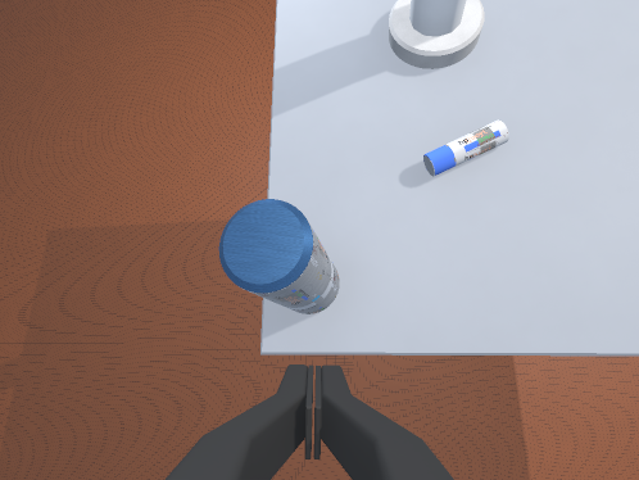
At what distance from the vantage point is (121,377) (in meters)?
1.288

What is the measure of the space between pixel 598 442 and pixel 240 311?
3.664 feet

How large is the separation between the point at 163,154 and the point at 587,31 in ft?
4.851

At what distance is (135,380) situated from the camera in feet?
4.192

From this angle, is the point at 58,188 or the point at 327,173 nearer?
the point at 327,173

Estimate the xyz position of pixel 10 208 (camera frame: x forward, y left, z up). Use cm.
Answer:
(157.1, 129.8, 13.3)

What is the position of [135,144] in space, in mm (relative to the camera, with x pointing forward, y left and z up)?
(1559, 770, 400)

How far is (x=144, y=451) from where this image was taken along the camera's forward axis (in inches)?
47.55

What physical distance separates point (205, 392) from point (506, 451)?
0.924 meters

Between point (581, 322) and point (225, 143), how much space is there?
141.1 cm

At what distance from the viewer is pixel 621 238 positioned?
294 mm

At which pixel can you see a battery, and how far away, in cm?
(466, 148), 31.5 cm

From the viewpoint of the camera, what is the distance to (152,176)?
59.08 inches

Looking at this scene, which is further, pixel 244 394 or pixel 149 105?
pixel 149 105

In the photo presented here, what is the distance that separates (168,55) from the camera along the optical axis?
5.468 ft

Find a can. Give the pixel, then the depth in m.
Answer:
(279, 257), 0.195 m

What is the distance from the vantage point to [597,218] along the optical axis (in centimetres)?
30.1

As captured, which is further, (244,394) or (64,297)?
(64,297)

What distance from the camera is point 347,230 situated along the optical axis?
13.13 inches
